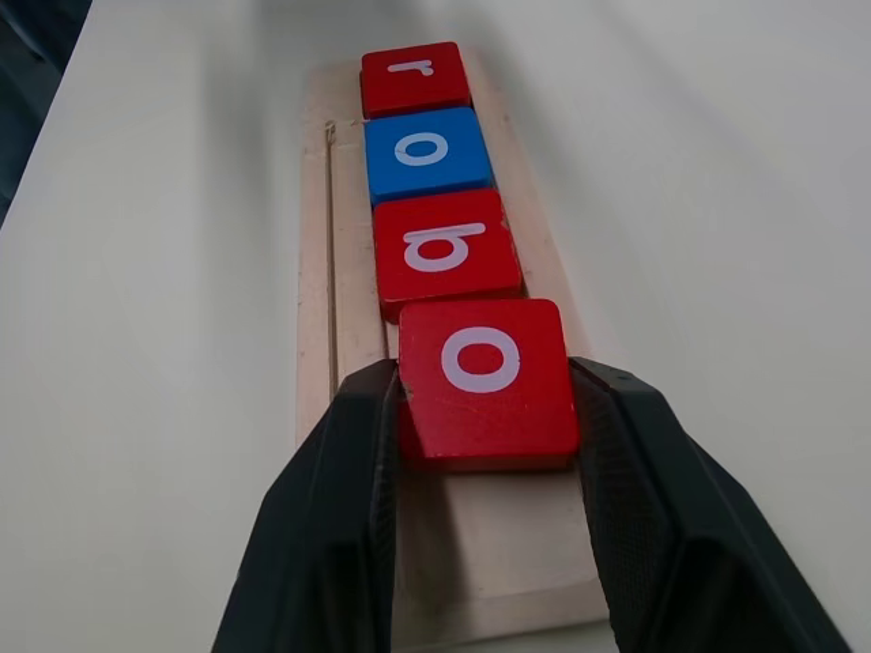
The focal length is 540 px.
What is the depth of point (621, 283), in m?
0.130
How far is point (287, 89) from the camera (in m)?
0.181
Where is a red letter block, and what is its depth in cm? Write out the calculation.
Location: (482, 363)
Endpoints: (485, 300), (490, 470)
Apparent size = √((490 - 485)² + (470 - 300)²) = 170 px
Actual size ≈ 3.2 cm
Distance from the camera = focal length · actual size / apparent size = 540 · 3.2 / 170 = 10.2 cm
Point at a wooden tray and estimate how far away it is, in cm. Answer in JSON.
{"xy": [494, 558], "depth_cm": 9.5}
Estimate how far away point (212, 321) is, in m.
0.131
